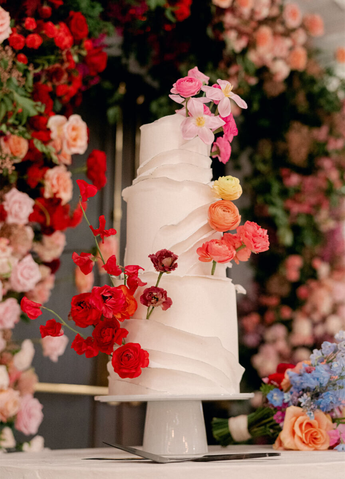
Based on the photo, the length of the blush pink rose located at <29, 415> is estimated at 10 centimeters.
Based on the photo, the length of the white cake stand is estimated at 29 centimeters.
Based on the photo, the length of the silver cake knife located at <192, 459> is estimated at 33 centimeters.
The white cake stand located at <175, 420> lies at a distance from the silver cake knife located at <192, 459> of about 15 centimeters.
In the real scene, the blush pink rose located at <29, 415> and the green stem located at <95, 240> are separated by 63 centimeters, point to point.
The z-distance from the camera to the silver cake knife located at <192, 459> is 140 centimeters.
